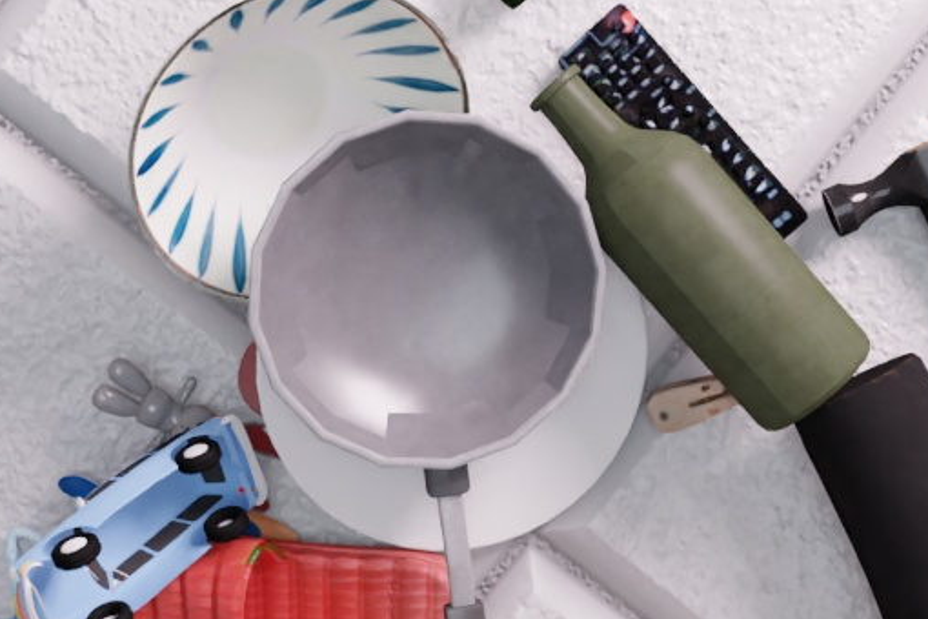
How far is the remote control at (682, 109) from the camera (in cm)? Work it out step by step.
Edges: (588, 30), (791, 235)
True size across the line of sight ≈ 15.2 cm
Size in the image = √((791 - 588)² + (235 - 30)²) = 289 px
Focal length ≈ 1670 px
Depth = focal length · true size / size in the image = 1670 · 15.2 / 289 = 87.8 cm
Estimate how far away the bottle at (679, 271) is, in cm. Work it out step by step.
Edges: (552, 79), (827, 400)
True size across the line of sight ≈ 21.3 cm
Size in the image = √((827 - 552)² + (400 - 79)²) = 423 px
Depth = focal length · true size / size in the image = 1670 · 21.3 / 423 = 84.1 cm
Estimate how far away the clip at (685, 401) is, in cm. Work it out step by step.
Edges: (648, 418), (724, 387)
True size across the line of sight ≈ 4.4 cm
Size in the image = √((724 - 648)² + (418 - 387)²) = 82 px
Depth = focal length · true size / size in the image = 1670 · 4.4 / 82 = 89.6 cm
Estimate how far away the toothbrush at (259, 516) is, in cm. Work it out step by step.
Edges: (57, 486), (293, 528)
True size across the line of sight ≈ 13.1 cm
Size in the image = √((293 - 57)² + (528 - 486)²) = 240 px
Depth = focal length · true size / size in the image = 1670 · 13.1 / 240 = 91.2 cm
